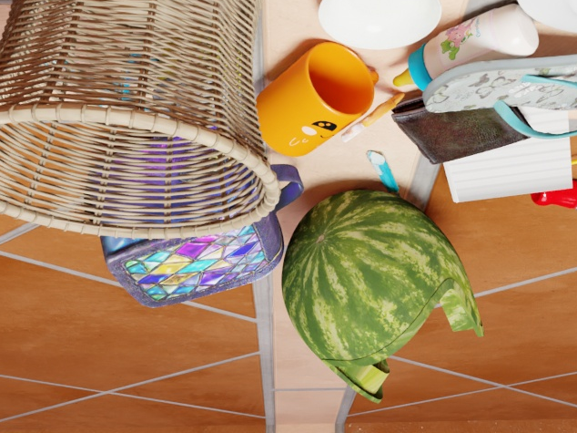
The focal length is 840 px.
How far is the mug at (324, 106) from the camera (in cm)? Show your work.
Edge pixels: (265, 143), (362, 59)
True size ~ 12.4 cm
Size in pixels = sqrt((362 - 265)**2 + (143 - 59)**2) = 128 px
Depth = focal length * true size / size in pixels = 840 * 12.4 / 128 = 81.4 cm
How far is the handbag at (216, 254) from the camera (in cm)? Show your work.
Edge pixels: (109, 271), (303, 190)
True size ~ 23.8 cm
Size in pixels = sqrt((303 - 109)**2 + (271 - 190)**2) = 210 px
Depth = focal length * true size / size in pixels = 840 * 23.8 / 210 = 95.2 cm
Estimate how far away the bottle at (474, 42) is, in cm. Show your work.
Edge pixels: (392, 80), (538, 35)
True size ~ 13.9 cm
Size in pixels = sqrt((538 - 392)**2 + (80 - 35)**2) = 153 px
Depth = focal length * true size / size in pixels = 840 * 13.9 / 153 = 76.3 cm
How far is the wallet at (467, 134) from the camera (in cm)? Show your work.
Edge pixels: (392, 117), (526, 139)
True size ~ 14.1 cm
Size in pixels = sqrt((526 - 392)**2 + (139 - 117)**2) = 136 px
Depth = focal length * true size / size in pixels = 840 * 14.1 / 136 = 87.1 cm
